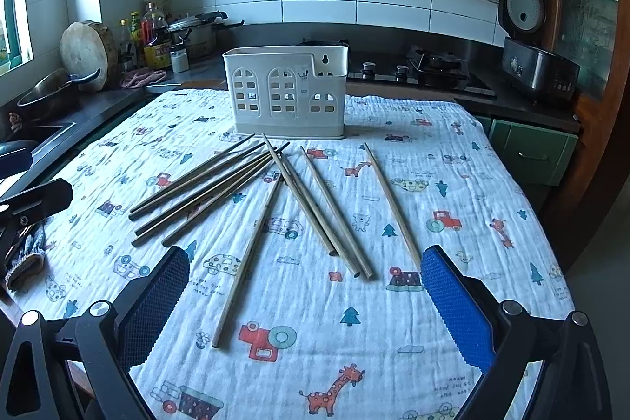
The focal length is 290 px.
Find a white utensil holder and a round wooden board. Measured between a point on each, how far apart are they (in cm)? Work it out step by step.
White utensil holder: pixel (287, 92), depth ~ 43.1 cm
Round wooden board: pixel (87, 48), depth ~ 76.0 cm
Gap in the image plane ~ 82.8 cm
Depth gap = 76.0 - 43.1 = 32.9 cm
Straight-line distance = sqrt(gap in the image plane**2 + depth gap**2) = sqrt(82.8**2 + 32.9**2) = 89.1 cm
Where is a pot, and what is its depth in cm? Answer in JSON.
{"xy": [196, 31], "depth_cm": 105.8}
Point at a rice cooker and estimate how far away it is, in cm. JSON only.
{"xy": [536, 66], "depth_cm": 67.6}
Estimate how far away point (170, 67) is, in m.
1.009
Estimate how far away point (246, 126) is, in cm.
48.1
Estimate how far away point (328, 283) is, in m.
0.244
